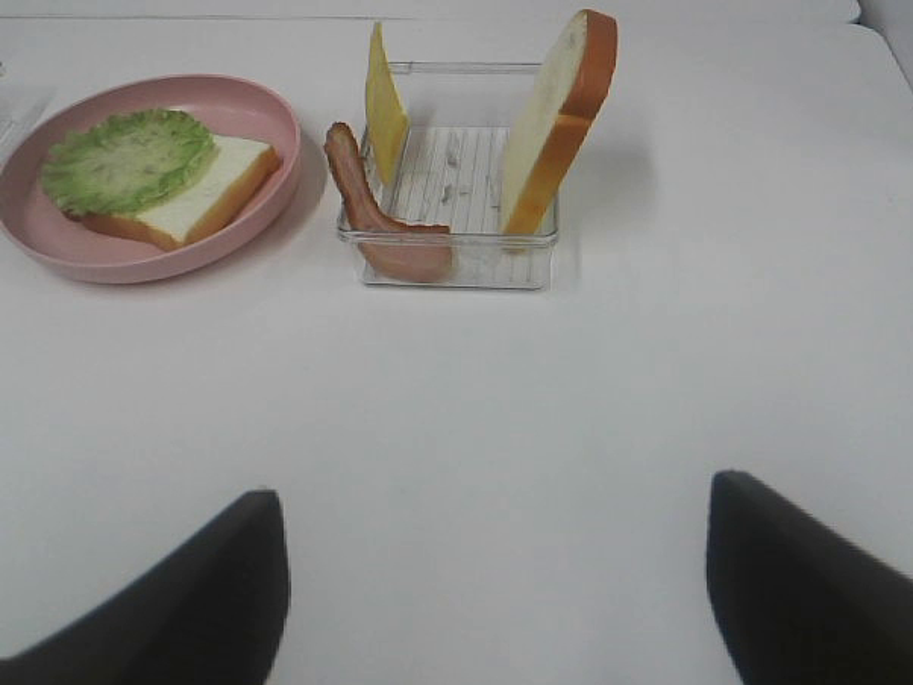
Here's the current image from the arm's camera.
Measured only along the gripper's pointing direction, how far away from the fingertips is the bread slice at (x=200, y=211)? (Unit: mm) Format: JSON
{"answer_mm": 395}
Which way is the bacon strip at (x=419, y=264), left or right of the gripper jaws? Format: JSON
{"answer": "left"}
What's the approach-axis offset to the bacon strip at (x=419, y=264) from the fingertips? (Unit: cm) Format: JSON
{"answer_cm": 35.0}
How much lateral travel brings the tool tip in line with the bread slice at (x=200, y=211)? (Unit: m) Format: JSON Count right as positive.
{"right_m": -0.177}
